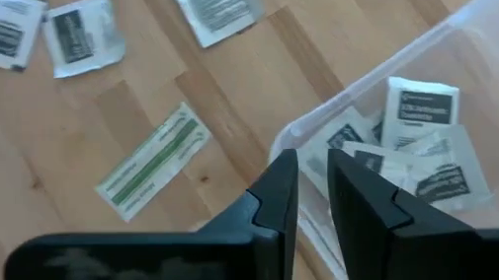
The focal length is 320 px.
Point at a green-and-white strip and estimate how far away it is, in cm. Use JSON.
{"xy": [144, 173], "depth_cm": 23.0}
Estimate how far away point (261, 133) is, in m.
0.234
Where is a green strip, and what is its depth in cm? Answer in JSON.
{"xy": [168, 151], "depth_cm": 23.1}
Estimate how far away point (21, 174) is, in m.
0.228
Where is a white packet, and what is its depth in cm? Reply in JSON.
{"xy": [83, 35], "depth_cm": 23.4}
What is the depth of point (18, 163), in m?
0.228
